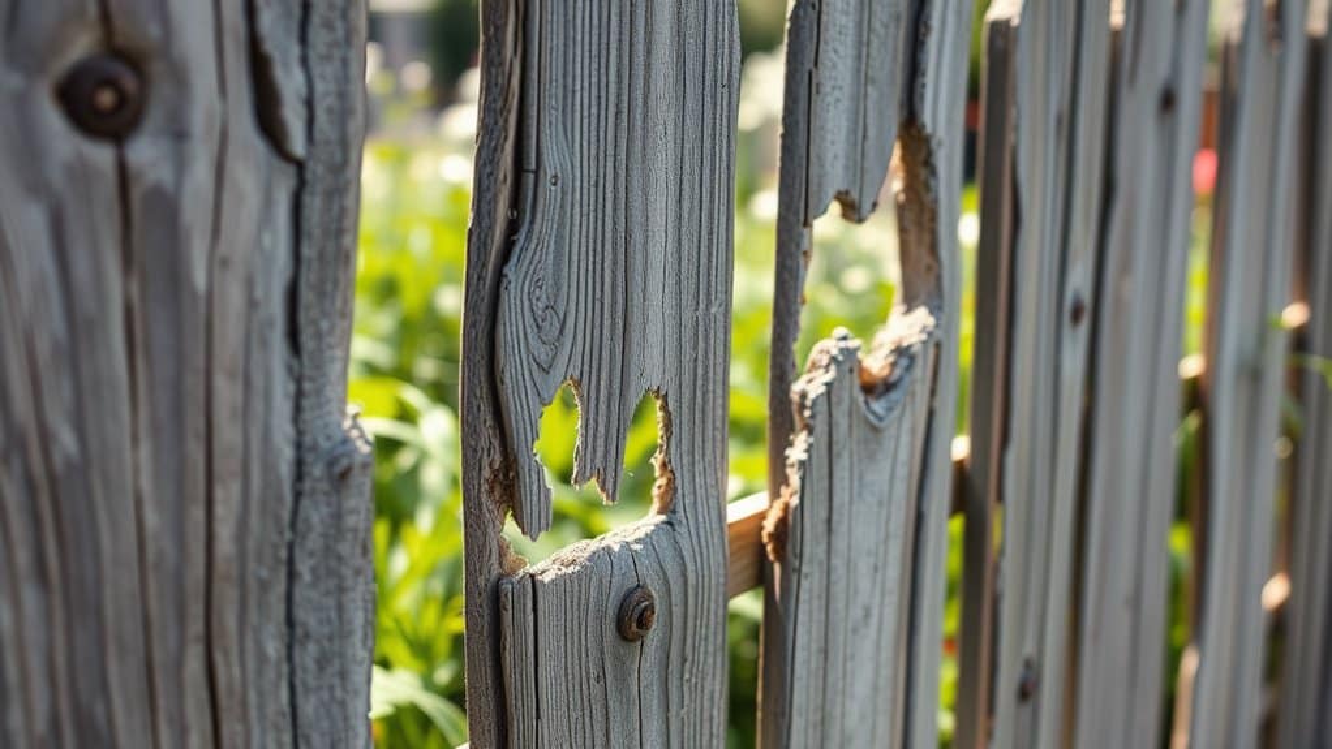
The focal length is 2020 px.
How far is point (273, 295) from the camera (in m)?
0.49
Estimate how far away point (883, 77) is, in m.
0.66
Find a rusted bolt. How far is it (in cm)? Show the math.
Location: (103, 97)
Opposite edges: (77, 61), (130, 130)
Apparent span = √((130 − 77)² + (130 − 61)²) = 87 px
True span ≈ 2.0 cm
Distance = focal length × true span ÷ apparent span = 2020 × 2.0 ÷ 87 = 46.4 cm
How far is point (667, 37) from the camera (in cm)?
58.5
